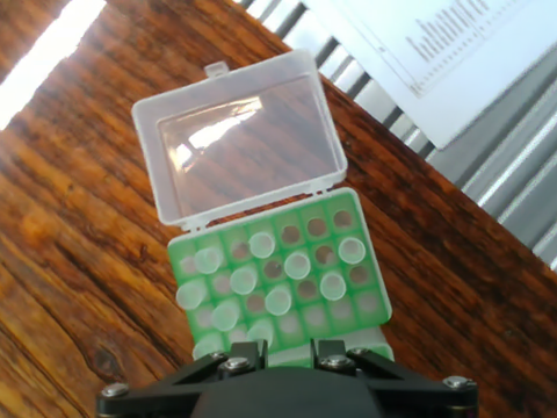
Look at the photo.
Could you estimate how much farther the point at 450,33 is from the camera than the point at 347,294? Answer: By about 0.115 metres.
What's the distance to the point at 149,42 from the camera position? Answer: It's roughly 0.462 metres from the lens.
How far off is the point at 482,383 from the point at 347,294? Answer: About 0.209 metres apart.
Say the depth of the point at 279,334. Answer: Close to 0.323 metres.
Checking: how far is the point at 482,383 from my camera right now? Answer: Somewhere near 0.449 metres.
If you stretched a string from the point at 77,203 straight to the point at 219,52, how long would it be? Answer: Estimated: 0.184 metres.
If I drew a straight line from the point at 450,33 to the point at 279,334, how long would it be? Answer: It's about 0.290 metres.
